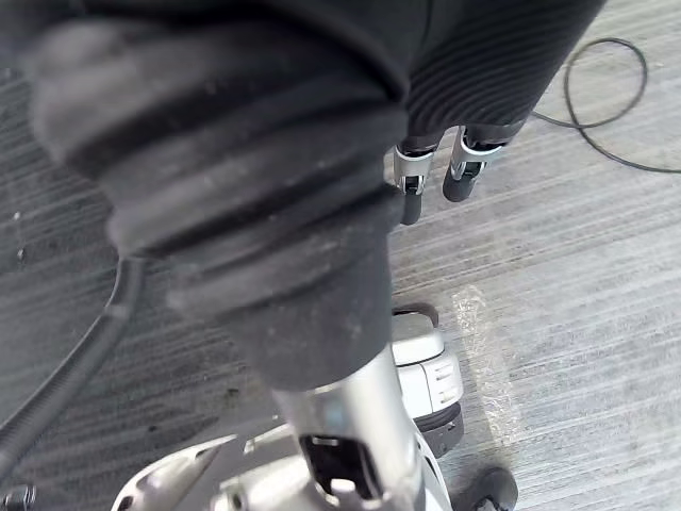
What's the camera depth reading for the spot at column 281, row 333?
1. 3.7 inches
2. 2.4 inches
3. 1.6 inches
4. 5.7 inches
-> 2
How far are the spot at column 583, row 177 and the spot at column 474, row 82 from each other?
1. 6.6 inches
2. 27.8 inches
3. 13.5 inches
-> 2
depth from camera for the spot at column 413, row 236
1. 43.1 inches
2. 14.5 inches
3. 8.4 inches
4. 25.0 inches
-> 4
